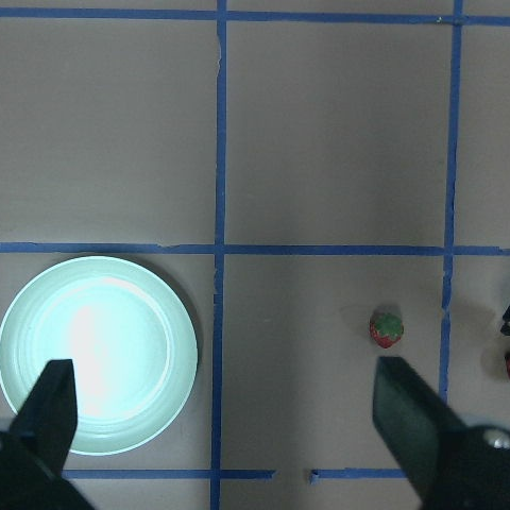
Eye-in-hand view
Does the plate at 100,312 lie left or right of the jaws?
Left for the plate at 100,312.

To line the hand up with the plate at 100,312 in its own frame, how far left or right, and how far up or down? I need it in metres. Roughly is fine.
Go 0.11 m to the left and 0.09 m down.

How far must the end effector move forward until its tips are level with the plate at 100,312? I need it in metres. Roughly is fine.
It's 0.33 m.

